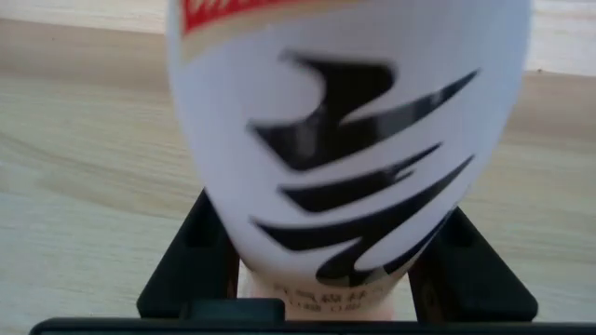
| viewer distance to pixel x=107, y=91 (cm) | 30.4 |
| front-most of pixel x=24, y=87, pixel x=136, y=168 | pixel x=136, y=168 |
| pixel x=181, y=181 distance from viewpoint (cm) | 22.8 |
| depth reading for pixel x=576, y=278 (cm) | 18.8 |
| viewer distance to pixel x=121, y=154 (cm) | 24.5 |
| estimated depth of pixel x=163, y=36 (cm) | 38.7 |
